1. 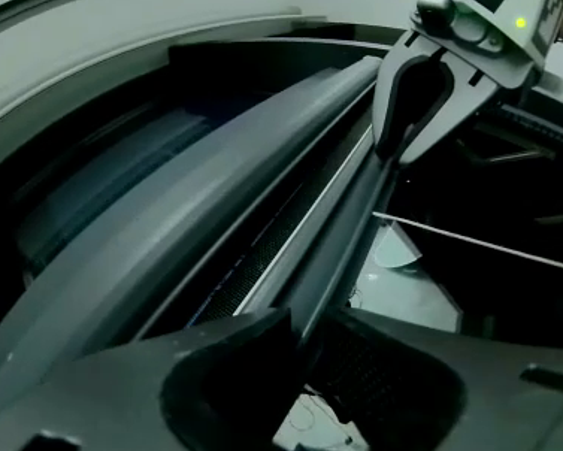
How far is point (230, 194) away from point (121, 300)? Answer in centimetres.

8.5 cm

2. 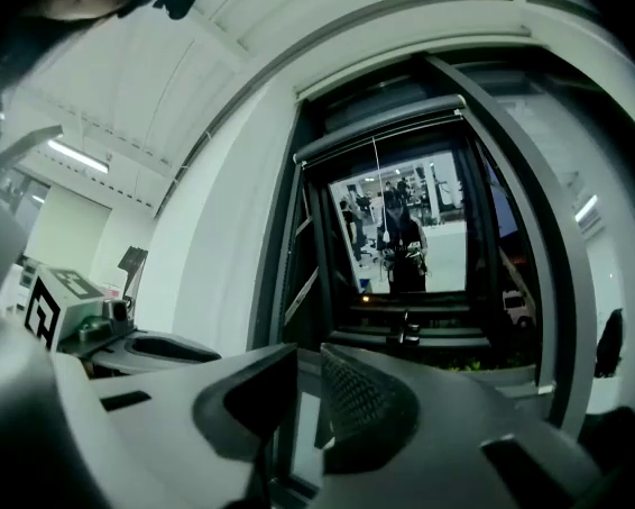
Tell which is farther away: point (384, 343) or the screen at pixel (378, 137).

point (384, 343)

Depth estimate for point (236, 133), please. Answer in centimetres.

52.5 cm

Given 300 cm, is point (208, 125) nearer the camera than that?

yep

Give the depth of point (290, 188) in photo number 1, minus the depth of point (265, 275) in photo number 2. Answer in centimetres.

-38.0 cm

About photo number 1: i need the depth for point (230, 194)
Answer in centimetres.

13.2 cm

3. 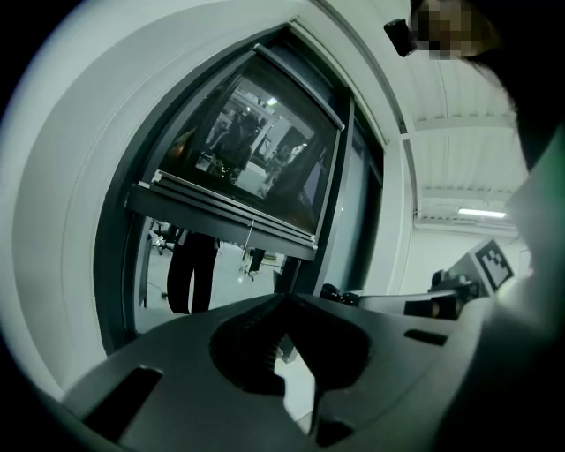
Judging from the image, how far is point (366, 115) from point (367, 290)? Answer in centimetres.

165.9 cm

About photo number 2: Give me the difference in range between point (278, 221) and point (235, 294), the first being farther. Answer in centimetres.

15.1 cm

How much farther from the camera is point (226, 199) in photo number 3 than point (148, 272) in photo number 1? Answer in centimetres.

26.5 cm

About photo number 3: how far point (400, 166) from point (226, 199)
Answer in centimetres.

167.4 cm

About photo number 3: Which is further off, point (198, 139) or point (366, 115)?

point (366, 115)

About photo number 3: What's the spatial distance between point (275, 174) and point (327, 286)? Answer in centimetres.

103.4 cm

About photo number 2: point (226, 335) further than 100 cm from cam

nope

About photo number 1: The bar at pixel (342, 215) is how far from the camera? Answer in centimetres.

13.9 cm

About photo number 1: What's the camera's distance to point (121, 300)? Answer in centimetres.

10.9 cm

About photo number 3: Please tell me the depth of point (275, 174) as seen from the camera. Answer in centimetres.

49.1 cm

